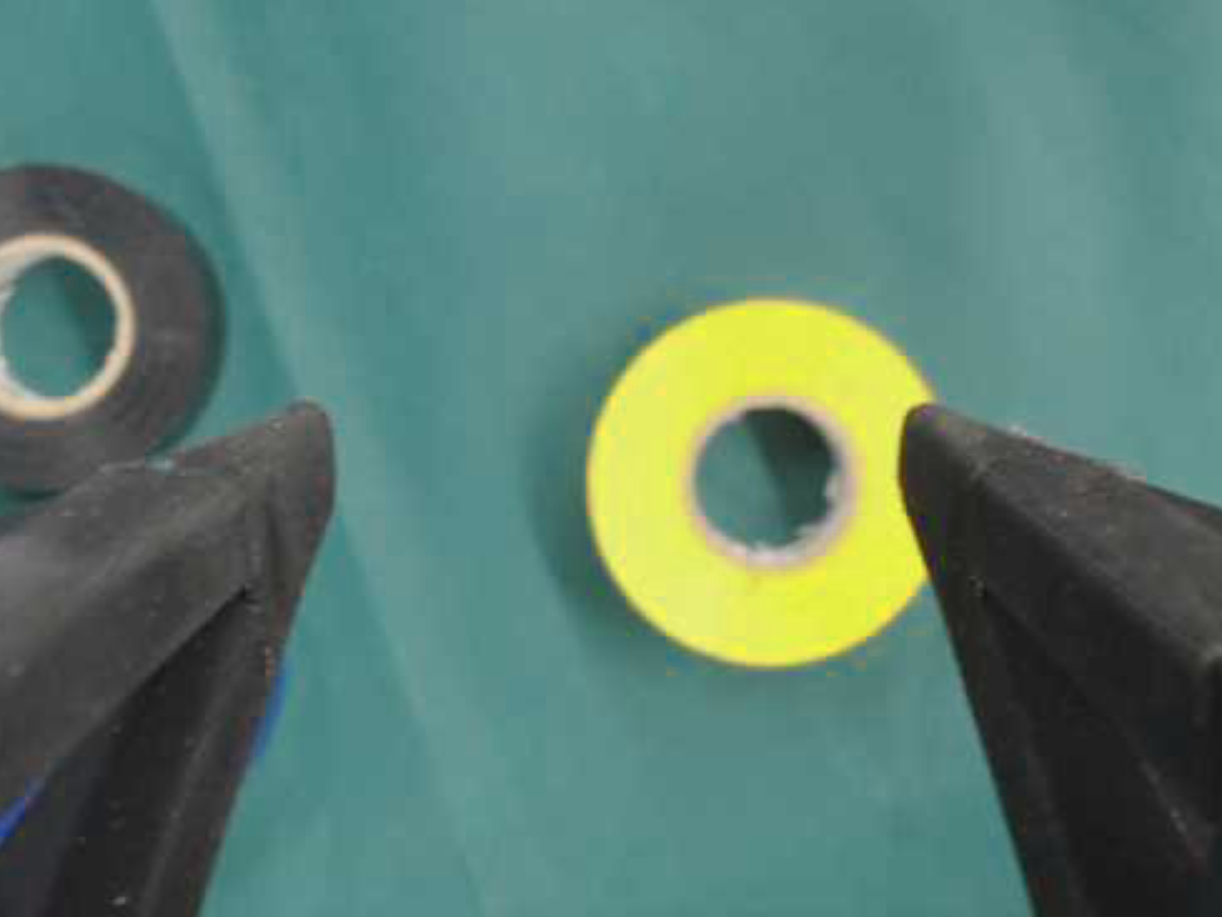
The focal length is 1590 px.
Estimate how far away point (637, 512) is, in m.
0.331
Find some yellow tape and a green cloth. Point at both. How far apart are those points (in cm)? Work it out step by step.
Yellow tape: at (807, 602), depth ≈ 33.1 cm
Green cloth: at (489, 101), depth ≈ 34.9 cm
Difference in the image plane ≈ 12.7 cm
Depth difference = 34.9 - 33.1 = 1.8 cm
Straight-line distance = sqrt(difference in the image plane^2 + depth difference^2) = sqrt(12.7^2 + 1.8^2) = 12.8 cm
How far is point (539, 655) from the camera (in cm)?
34.8
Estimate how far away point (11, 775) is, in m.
0.096
